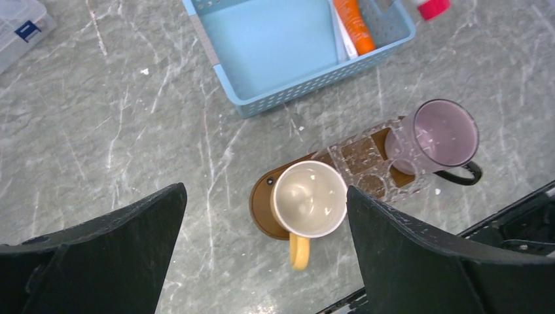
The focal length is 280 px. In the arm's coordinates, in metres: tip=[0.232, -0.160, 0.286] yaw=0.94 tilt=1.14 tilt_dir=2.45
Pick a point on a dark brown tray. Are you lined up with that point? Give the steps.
Dark brown tray: pixel (260, 205)
Where the gripper would land if it went straight down: (244, 216)
Gap right in the image: about 0.020 m
Gap up in the image: about 0.015 m
Image right, in the arm's axes = (cos(yaw), sin(yaw)) = (cos(0.94), sin(0.94)) = (0.590, 0.808)
Image up, in the arm's axes = (-sin(yaw), cos(yaw)) = (-0.808, 0.590)
Move = gap right * image right + gap up * image up = 0.020 * (0.590, 0.808) + 0.015 * (-0.808, 0.590) = (0.000, 0.025) m
New position = tip + move = (0.232, -0.160) + (0.000, 0.025) = (0.232, -0.135) m
Length of the move = sqrt(0.000^2 + 0.025^2) = 0.025 m
Lined up (within 0.02 m)? 0.025 >= 0.02, so no
